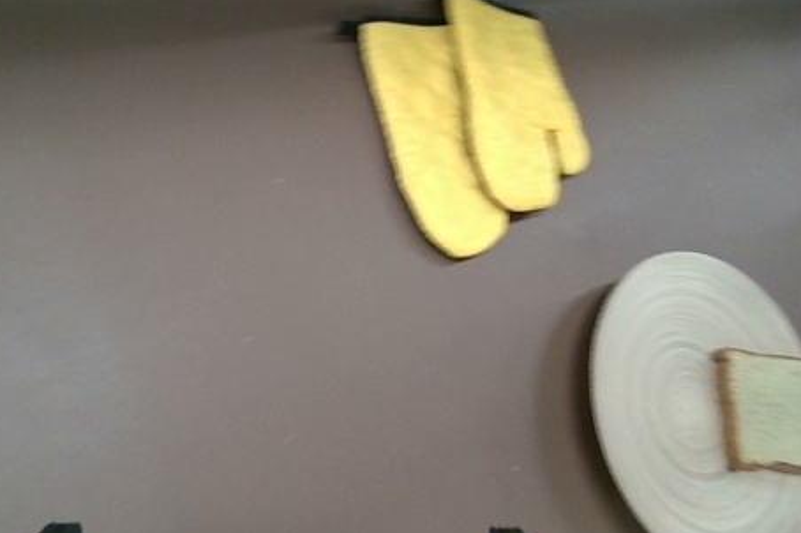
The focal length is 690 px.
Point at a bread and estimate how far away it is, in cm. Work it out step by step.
Pixel: (791, 408)
Opposite edges: (790, 357), (790, 472)
Size in pixels = 472 − 357 = 115 px
True size ≈ 11.4 cm
Distance from the camera = focal length × true size ÷ size in pixels = 690 × 11.4 ÷ 115 = 68.4 cm
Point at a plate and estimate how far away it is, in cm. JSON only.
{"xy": [740, 526], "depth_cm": 61.5}
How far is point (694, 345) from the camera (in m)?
0.660
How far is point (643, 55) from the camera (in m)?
0.794
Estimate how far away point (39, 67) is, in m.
0.490
